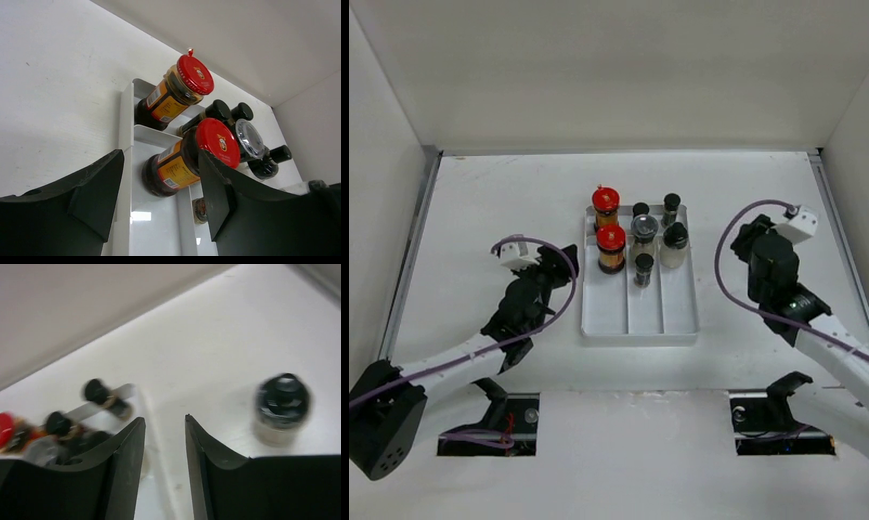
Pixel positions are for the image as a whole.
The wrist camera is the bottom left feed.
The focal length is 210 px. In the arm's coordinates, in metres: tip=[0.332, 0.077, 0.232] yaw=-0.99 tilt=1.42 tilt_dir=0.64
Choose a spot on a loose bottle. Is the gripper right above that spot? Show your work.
Loose bottle: pixel (281, 404)
Going straight down, the gripper lands at: (220, 471)
Offset right in the image: about 0.092 m
Offset up in the image: about 0.041 m
Image right, in the arm's axes = (cos(yaw), sin(yaw)) = (cos(-0.99), sin(-0.99)) = (0.549, -0.836)
Image up, in the arm's axes = (-sin(yaw), cos(yaw)) = (0.836, 0.549)
Move = offset right * image right + offset up * image up = 0.092 * (0.549, -0.836) + 0.041 * (0.836, 0.549) = (0.085, -0.054) m
New position = tip + move = (0.332, 0.077) + (0.085, -0.054) = (0.417, 0.023) m
Distance to move = sqrt(0.085^2 + (-0.054)^2) = 0.101 m
Lined up (within 0.02 m)? 0.101 >= 0.02, so no
